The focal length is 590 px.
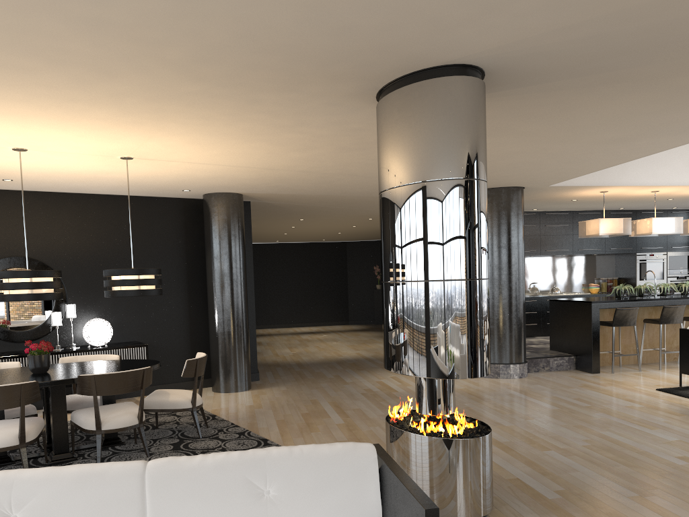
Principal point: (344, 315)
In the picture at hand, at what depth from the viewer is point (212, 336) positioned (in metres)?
8.21

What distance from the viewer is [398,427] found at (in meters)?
3.92

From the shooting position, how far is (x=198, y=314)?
8582 mm

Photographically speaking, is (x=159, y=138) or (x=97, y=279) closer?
(x=159, y=138)

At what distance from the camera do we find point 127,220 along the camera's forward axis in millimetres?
7997

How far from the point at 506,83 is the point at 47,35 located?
2661 millimetres

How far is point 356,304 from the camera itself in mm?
19523

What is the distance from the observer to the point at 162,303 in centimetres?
829

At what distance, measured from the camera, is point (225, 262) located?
8073mm

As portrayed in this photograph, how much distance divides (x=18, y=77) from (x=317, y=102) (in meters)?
1.82

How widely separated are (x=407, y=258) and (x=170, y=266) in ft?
17.9

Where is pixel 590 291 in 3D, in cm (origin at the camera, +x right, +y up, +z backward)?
(528, 51, -1275)

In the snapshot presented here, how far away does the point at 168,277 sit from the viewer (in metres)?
8.33

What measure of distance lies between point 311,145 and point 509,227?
4.03 meters

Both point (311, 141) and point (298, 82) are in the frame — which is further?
point (311, 141)

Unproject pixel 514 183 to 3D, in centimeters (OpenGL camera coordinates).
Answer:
(232, 180, -809)

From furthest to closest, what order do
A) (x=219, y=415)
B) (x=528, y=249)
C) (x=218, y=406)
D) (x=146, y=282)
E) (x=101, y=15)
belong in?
(x=528, y=249) > (x=218, y=406) > (x=219, y=415) > (x=146, y=282) > (x=101, y=15)

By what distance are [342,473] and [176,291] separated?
6433 millimetres

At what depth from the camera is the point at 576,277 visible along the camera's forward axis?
1277cm

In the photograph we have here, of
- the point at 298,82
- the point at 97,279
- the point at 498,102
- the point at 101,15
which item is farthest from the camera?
the point at 97,279

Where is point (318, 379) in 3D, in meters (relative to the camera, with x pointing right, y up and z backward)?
(-0.40, -0.98, -9.07)

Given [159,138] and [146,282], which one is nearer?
[159,138]

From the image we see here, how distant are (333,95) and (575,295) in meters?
9.43
